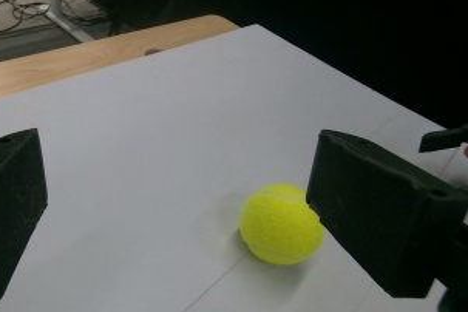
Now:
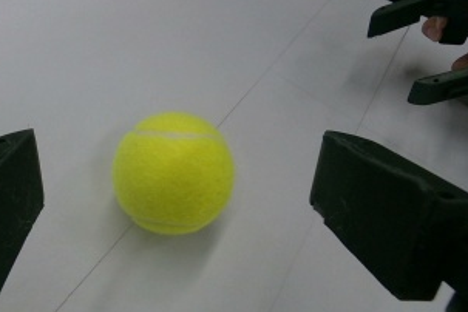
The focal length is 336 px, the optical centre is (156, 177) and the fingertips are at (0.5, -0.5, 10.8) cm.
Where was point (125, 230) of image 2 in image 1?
[242, 257]
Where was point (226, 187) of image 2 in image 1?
[320, 236]
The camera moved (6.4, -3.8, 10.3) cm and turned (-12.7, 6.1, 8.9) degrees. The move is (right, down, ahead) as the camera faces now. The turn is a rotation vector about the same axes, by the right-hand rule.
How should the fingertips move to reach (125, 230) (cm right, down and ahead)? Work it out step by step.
In image 1: (242, 257)
Lens distortion: small
Without the rotation = (242, 257) rotated by (12.7, -6.1, -8.9) degrees = (208, 170)
Shift in x = 208 - 125 = 83 px
Pixels from centre = 208 - 156 = 52 px
Depth = (focal length × move right - pixels from centre × move ahead) / shift = (336 × 6.4 - 52 × 10.3) / 83 = (2150.4 - 535.6) / 83 = 1614.8 / 83 = 19.5 cm
Right of the camera = (x - centre x) × depth / focal length = (125 - 156) × 19.5 / 336 = -1.8 cm
Down from the camera = (y - centre y) × depth / focal length = (230 - 177) × 19.5 / 336 = 3.1 cm
Offset = (right, down, depth) - fingertips = (-1.8, 3.1, 19.5) - (0.5, -0.5, 10.8) = (-2.3, 3.6, 8.7) cm
Would closing now pinch that exact spot? no
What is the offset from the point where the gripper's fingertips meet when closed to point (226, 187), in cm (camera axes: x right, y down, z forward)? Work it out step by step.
In image 1: (320, 236)
Lens distortion: small
Without the rotation = (320, 236) rotated by (12.7, -6.1, -8.9) degrees = (278, 138)
Shift in x = 278 - 226 = 52 px
Pixels from centre = 278 - 156 = 122 px
Depth = (focal length × move right - pixels from centre × move ahead) / shift = (336 × 6.4 - 122 × 10.3) / 52 = (2150.4 - 1256.6) / 52 = 893.8 / 52 = 17.2 cm
Right of the camera = (x - centre x) × depth / focal length = (226 - 156) × 17.2 / 336 = 3.6 cm
Down from the camera = (y - centre y) × depth / focal length = (187 - 177) × 17.2 / 336 = 0.5 cm
Offset = (right, down, depth) - fingertips = (3.6, 0.5, 17.2) - (0.5, -0.5, 10.8) = (3.1, 1.0, 6.4) cm
Would closing now pinch that exact spot? no
